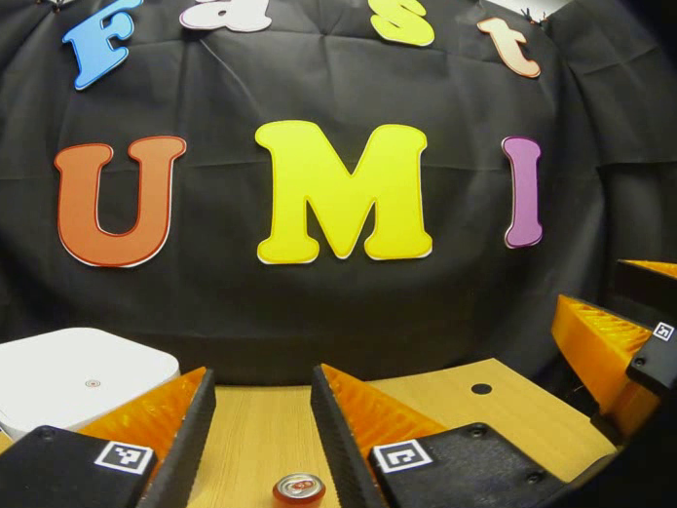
Operator: If you measured straight from the surface at <297, 202> to the surface at <27, 290> with a ruler, what would you get? (Unit: cm)
Robot: 66.8
Operator: closest to cam between the surface at <490, 344> and the surface at <91, 120>?
Robot: surface at <91, 120>
Operator: Depth to the surface at <204, 85>, please. (Unit: cm)
Robot: 52.8
Operator: How far apart, point to point, are the surface at <490, 344> and the surface at <204, 85>? (Unit: cm)
Robot: 95.2
Operator: Determine the distance from the surface at <234, 241> to the surface at <91, 120>. (Unit: cm)
Robot: 47.1
Operator: Under 30 centimeters from the camera, the surface at <234, 241>? Yes or no?
Robot: no
Operator: Is the gap between the camera and the surface at <297, 202> smaller than 100 centimeters? Yes or no?
Robot: yes
